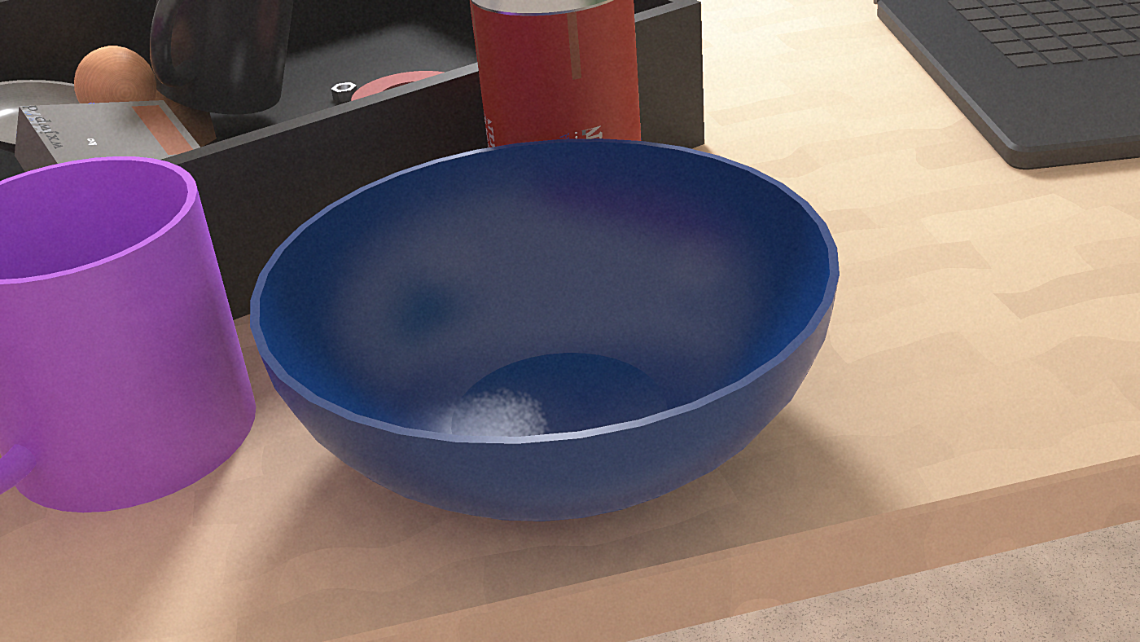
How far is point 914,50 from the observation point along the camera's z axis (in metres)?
0.70

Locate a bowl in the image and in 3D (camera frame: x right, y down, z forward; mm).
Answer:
[547, 323], at (-9, 1, 488)

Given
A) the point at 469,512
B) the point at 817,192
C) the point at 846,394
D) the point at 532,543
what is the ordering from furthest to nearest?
the point at 817,192
the point at 846,394
the point at 532,543
the point at 469,512

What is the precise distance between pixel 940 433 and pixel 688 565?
106mm

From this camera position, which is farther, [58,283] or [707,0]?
[707,0]

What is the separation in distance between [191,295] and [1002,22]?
50.9 centimetres

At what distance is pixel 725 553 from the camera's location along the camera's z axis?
0.38 meters

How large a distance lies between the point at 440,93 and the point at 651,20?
11.4 centimetres

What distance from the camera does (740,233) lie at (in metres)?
0.46

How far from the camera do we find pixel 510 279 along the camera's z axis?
1.620 ft

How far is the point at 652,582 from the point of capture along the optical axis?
381 mm

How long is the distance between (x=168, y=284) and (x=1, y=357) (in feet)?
0.18

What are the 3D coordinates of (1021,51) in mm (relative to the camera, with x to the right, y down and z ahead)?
(246, -147, 670)

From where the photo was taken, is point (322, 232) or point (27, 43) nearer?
point (322, 232)

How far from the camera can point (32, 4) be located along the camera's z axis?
70.0cm

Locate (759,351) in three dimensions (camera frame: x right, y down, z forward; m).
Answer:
(0.067, 0.011, 0.435)

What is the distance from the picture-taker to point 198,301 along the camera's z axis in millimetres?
416

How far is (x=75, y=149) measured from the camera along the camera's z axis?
552 mm
